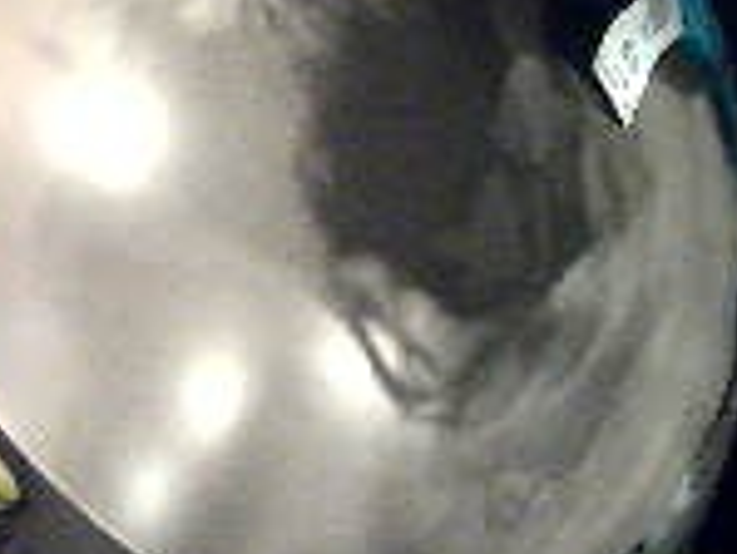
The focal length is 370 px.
What's the depth to the spot at pixel (289, 323) (centimetres)? Just the number.
9.1
Let me know the depth of the spot at pixel (46, 244). (in centimetres) Just the number.
6.6
the depth at the spot at pixel (363, 536) (centimetres)? Just the number.
12.4
If I'm looking through this camera, how far away is the spot at pixel (398, 408) (centimetres)? Just the number.
10.8
Compute the depth of the spot at pixel (106, 155) in camera coordinates. (in centimetres) Just the number.
6.6
